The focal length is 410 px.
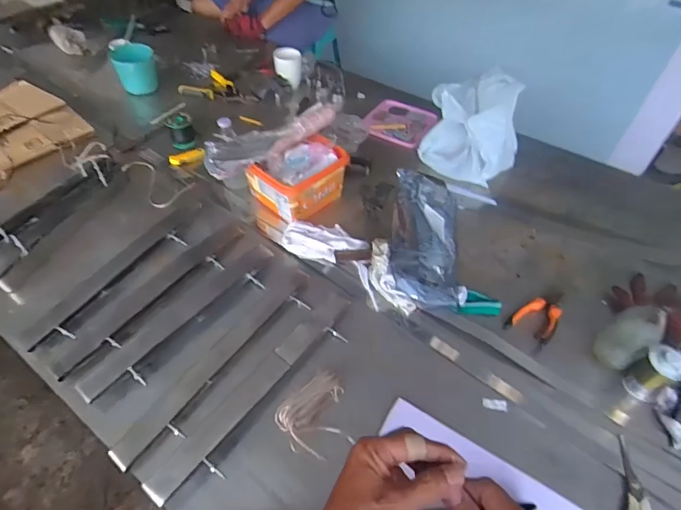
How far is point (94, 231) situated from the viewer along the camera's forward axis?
0.920m

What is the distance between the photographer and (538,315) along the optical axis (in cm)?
78.1

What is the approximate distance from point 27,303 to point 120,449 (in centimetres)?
40.0

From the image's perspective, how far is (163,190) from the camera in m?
1.002

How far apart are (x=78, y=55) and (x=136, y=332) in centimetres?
128.7

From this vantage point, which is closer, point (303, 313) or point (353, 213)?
point (303, 313)

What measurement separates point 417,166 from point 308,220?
34.8cm

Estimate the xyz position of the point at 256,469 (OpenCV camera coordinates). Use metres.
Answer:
(-0.122, 0.312, 0.600)

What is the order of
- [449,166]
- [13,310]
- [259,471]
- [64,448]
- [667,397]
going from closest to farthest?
[259,471]
[667,397]
[13,310]
[449,166]
[64,448]

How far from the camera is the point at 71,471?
4.290 ft

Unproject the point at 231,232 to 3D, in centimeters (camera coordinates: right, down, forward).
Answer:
(-23.8, -5.0, 90.5)

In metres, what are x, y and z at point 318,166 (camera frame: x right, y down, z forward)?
(-0.049, -0.198, 0.914)

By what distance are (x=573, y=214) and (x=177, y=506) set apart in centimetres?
105.3

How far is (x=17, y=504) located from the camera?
4.098 ft

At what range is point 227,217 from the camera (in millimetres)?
947

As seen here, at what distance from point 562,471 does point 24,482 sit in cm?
151.7

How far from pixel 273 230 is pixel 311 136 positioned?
0.249m

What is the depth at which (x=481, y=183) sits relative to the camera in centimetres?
105.5

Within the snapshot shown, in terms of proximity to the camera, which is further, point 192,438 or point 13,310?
point 13,310

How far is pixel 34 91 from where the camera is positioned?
47.47 inches

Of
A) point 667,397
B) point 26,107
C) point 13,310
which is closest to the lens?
point 667,397

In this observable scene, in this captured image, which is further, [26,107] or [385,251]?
[26,107]

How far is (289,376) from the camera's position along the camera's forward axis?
0.685 metres
